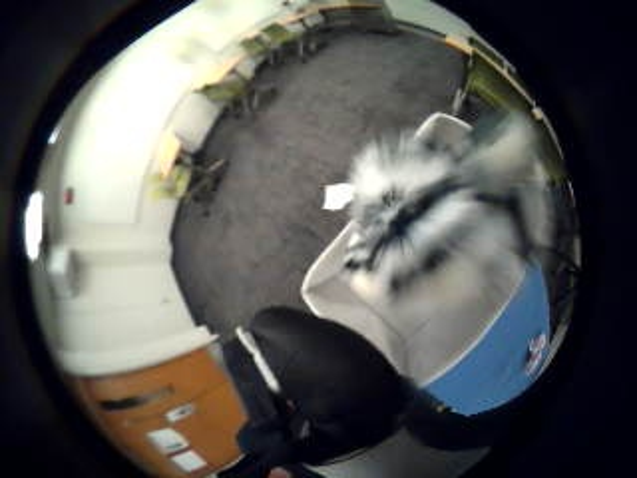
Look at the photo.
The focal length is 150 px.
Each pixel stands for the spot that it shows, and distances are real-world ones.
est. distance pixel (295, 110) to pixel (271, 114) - 0.3 m
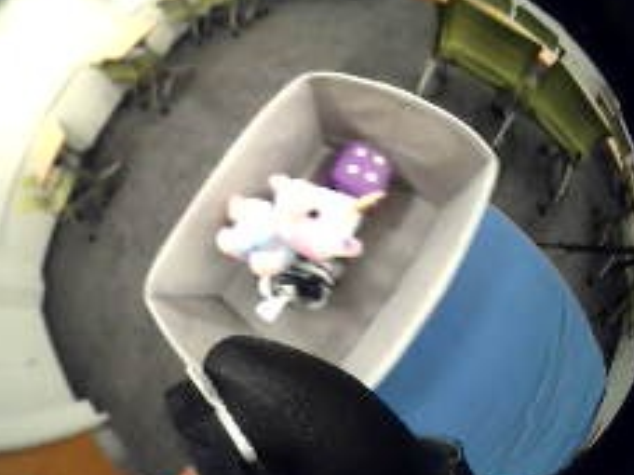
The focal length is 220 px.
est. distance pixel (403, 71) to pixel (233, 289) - 1.6 m
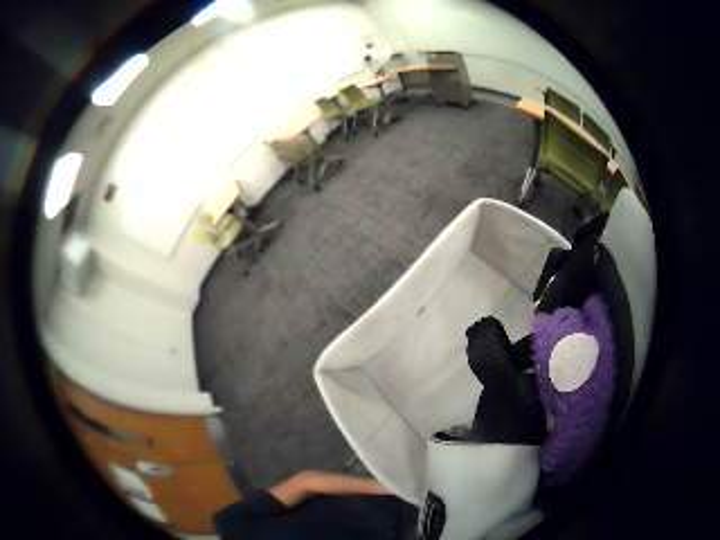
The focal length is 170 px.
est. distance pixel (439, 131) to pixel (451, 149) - 0.4 m
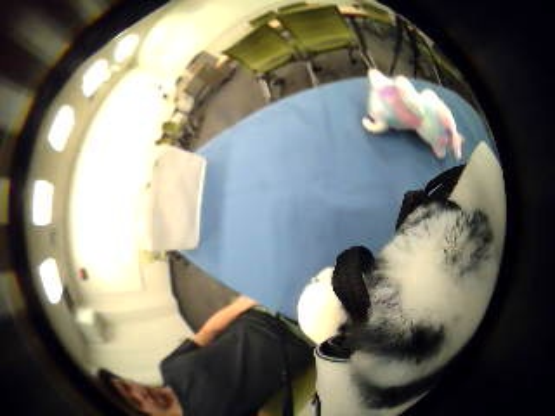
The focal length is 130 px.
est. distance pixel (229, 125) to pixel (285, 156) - 1.7 m
